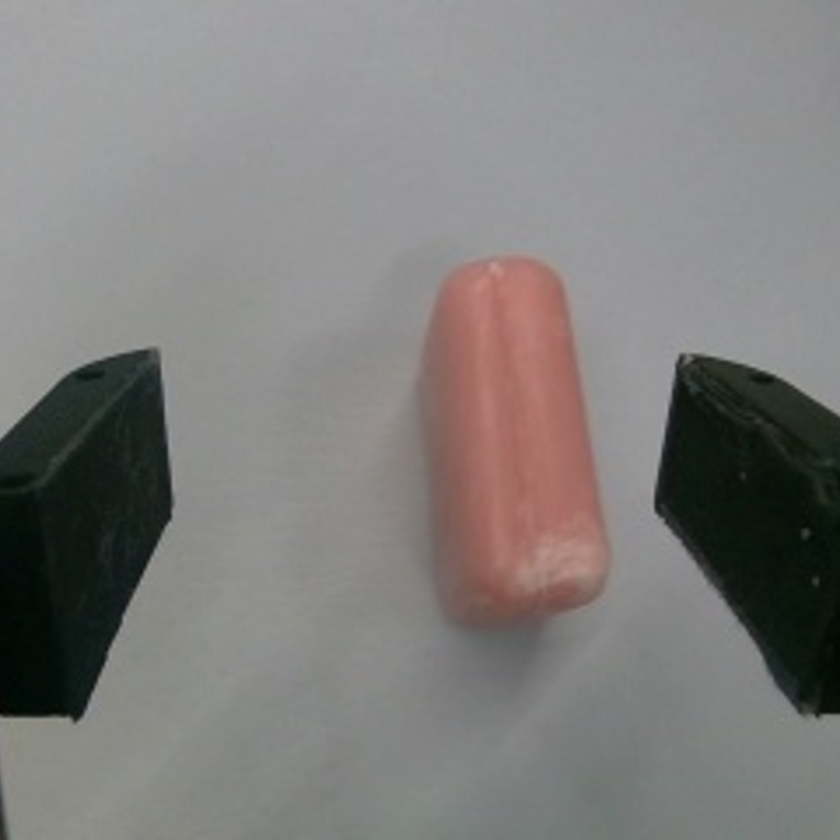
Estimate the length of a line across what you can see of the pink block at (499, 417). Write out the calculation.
True size: about 7.7 cm
Endpoints: (474, 264), (533, 620)
Apparent size = sqrt((533 - 474)^2 + (620 - 264)^2) = 361 px
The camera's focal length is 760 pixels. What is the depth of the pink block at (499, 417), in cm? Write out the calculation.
Distance = focal length * true size / apparent size = 760 * 7.7 / 361 = 16.2 cm
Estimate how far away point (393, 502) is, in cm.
20.3
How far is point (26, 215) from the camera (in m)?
0.231
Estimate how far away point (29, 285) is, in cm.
22.3
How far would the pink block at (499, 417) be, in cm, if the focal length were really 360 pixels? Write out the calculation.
Distance = focal length * true size / apparent size = 360 * 7.7 / 361 = 7.7 cm
